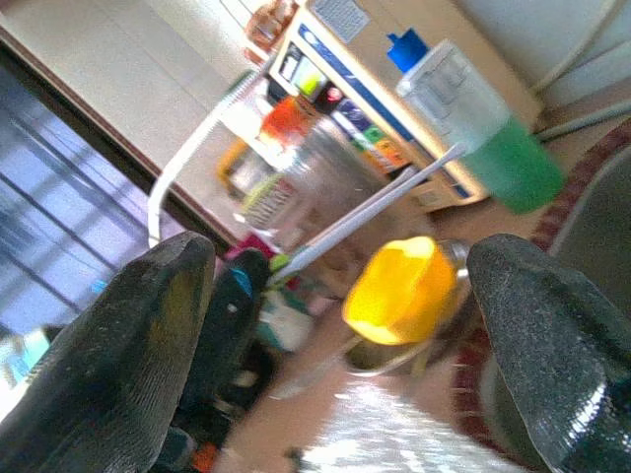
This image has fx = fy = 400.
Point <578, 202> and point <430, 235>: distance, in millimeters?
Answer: About 170 mm
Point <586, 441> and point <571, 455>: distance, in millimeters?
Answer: About 5 mm
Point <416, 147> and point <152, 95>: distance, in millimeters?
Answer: About 815 mm
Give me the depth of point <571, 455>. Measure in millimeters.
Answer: About 65 mm
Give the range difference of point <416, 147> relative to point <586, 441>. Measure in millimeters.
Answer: About 356 mm
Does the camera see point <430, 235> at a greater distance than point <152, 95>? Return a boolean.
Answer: False
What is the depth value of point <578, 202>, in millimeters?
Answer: About 347 mm
